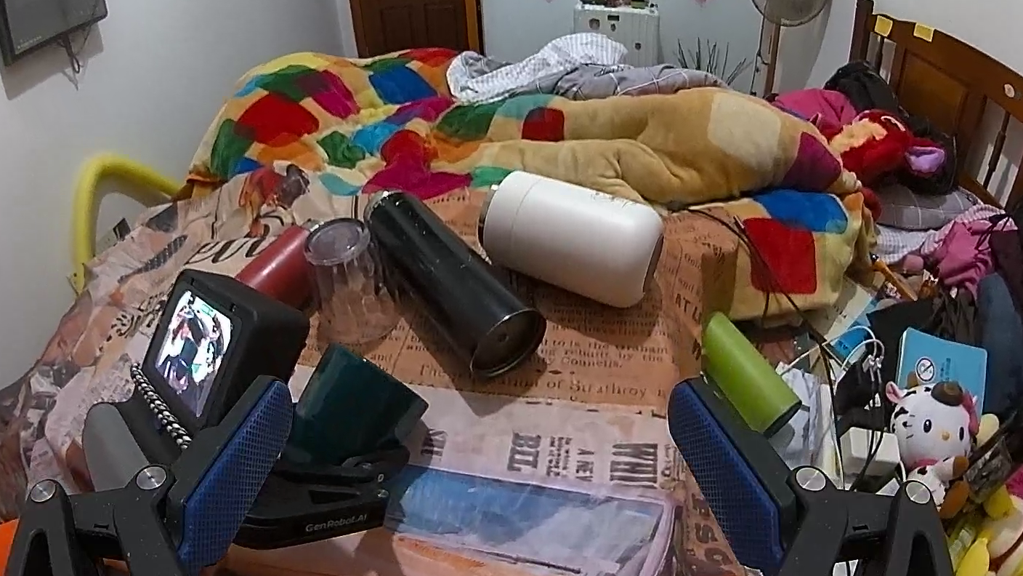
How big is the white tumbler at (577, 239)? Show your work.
Real span ≈ 14.2 cm
Endpoints: (481, 210), (656, 263)
Apparent span = √((656 - 481)² + (263 - 210)²) = 183 px
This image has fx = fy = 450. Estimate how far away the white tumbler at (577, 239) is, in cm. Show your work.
Distance from the camera = focal length × real span / apparent span = 450 × 14.2 / 183 = 34.9 cm
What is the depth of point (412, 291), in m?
0.349
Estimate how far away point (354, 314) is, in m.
0.339
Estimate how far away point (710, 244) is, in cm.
48.1
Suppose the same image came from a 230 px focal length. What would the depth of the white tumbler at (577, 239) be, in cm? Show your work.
Distance from the camera = focal length × real span / apparent span = 230 × 14.2 / 183 = 17.8 cm
